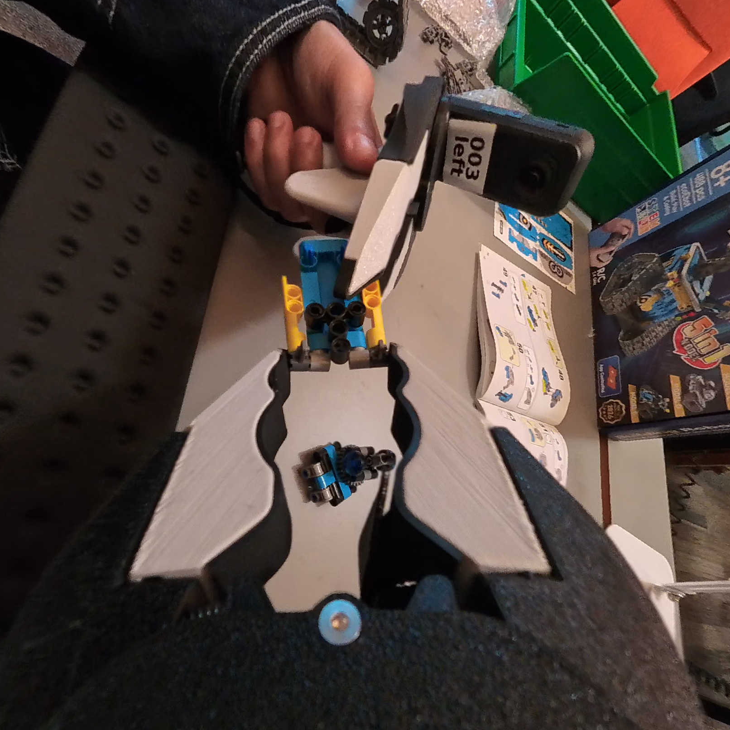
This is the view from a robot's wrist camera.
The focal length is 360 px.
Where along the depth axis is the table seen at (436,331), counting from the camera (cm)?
approx. 35.8 centimeters
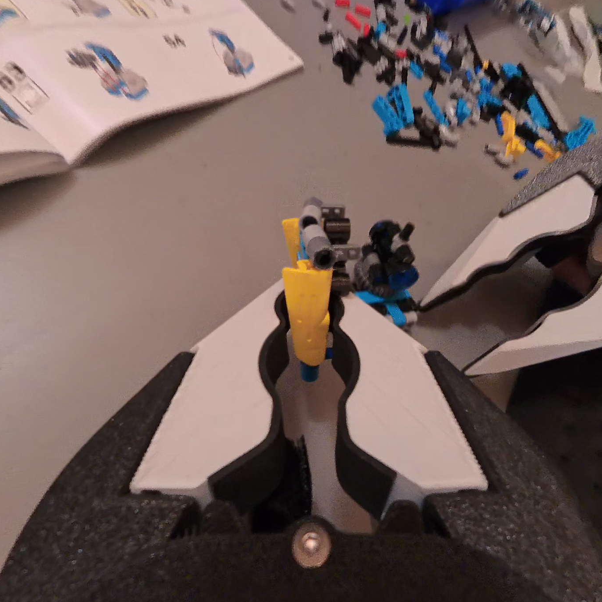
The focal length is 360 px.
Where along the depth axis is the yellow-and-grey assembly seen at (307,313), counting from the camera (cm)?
approx. 11.1 centimeters
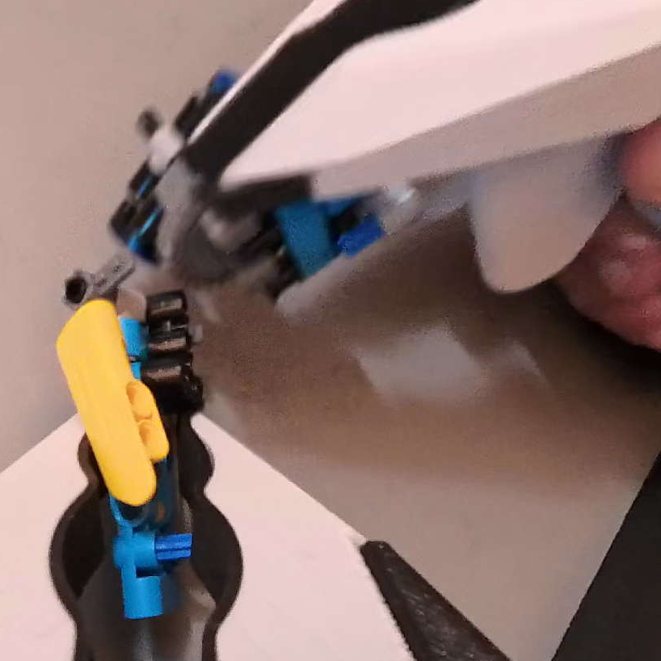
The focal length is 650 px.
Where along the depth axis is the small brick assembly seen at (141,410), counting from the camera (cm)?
approx. 10.9 centimeters
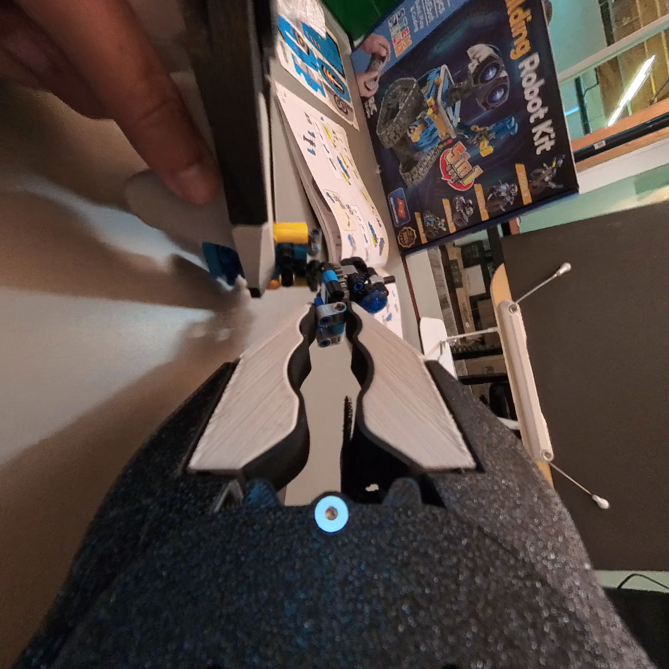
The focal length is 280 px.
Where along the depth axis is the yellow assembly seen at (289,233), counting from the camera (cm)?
approx. 14.9 centimeters
